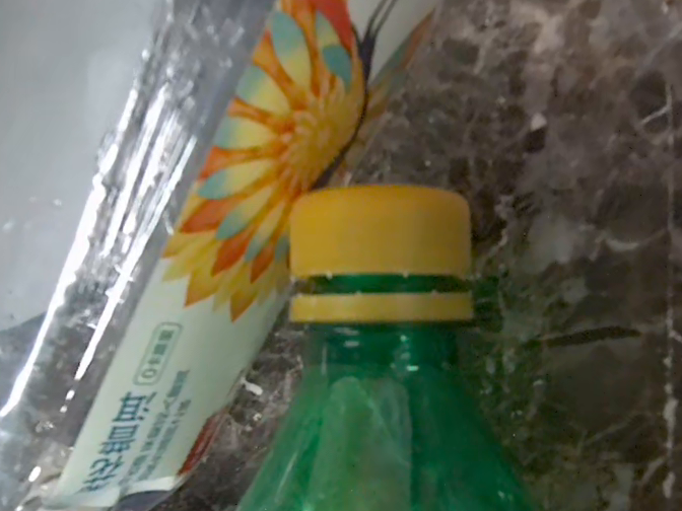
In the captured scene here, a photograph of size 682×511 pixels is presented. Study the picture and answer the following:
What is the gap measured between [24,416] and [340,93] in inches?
2.87

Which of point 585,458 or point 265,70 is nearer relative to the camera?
point 265,70

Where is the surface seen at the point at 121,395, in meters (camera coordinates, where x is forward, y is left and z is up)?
(0.120, 0.038, -0.023)

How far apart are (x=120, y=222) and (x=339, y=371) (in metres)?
0.039

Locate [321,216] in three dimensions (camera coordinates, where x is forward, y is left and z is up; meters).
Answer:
(0.108, 0.003, 0.005)

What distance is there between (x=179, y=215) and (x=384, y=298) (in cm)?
3.3

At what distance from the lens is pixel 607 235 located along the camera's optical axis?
0.427 ft

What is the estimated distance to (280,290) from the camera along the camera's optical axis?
13.8 centimetres

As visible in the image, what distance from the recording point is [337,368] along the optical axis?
10.8 centimetres

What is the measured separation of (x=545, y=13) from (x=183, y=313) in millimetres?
86

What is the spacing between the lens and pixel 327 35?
10.5 cm

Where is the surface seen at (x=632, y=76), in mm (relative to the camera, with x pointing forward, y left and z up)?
(130, -54, 30)

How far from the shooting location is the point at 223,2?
0.318 feet

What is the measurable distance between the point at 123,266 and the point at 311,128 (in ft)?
0.116

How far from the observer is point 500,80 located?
0.142m

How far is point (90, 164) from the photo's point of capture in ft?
0.350

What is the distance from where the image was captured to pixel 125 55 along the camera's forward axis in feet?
0.334

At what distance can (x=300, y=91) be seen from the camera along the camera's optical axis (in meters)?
0.107

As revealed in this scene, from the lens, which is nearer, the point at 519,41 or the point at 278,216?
the point at 278,216
